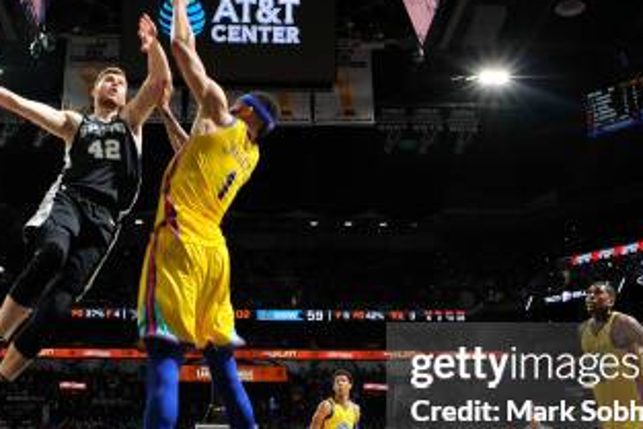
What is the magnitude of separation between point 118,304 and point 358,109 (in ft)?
57.2

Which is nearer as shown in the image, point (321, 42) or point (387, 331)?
point (321, 42)

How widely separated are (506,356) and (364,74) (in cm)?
1762

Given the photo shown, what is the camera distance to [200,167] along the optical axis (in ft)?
16.1

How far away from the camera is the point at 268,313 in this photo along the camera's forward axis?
3095 centimetres

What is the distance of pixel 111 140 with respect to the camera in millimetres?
5419

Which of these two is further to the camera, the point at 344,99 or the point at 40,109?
the point at 344,99

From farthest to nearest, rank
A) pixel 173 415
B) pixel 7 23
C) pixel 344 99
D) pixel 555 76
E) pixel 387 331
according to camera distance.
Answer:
pixel 387 331 > pixel 555 76 > pixel 344 99 > pixel 7 23 > pixel 173 415

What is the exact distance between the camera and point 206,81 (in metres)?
4.77

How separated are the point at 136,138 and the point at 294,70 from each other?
6.13 meters

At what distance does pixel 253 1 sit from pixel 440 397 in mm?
23876

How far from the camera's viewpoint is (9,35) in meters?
10.4

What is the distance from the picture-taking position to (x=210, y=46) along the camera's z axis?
11290mm

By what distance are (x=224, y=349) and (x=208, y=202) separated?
0.80 meters

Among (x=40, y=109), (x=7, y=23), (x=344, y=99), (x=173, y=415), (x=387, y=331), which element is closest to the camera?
(x=173, y=415)

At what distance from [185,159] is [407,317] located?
26.6 meters

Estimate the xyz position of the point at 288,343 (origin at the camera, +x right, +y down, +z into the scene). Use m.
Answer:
(-1.17, 4.57, 32.13)

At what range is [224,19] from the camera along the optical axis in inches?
448

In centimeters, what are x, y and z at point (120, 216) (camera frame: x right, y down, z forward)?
(-124, 1, 558)

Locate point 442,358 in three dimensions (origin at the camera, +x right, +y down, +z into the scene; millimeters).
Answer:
(4007, 4783, 30492)

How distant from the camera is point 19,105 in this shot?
5.29m

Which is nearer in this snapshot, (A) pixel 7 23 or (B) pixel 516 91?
(A) pixel 7 23

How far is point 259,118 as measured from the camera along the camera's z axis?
518 cm
